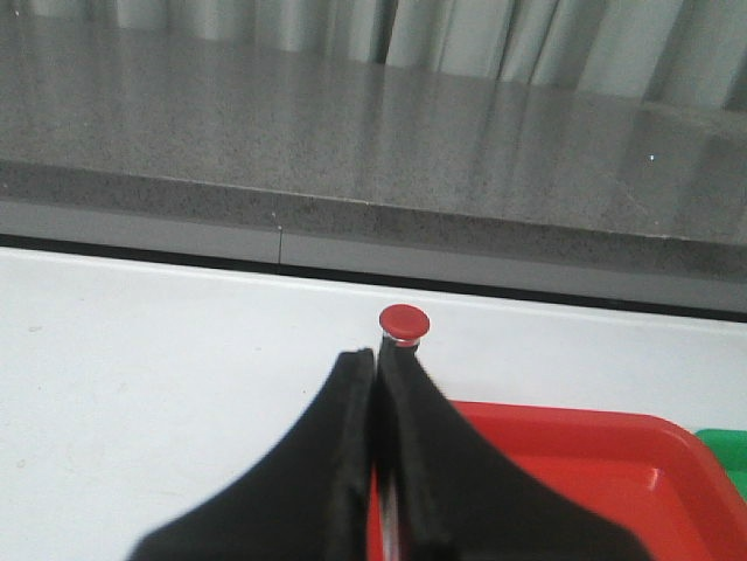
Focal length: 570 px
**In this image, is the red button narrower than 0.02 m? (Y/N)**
N

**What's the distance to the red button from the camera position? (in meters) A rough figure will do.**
0.43 m

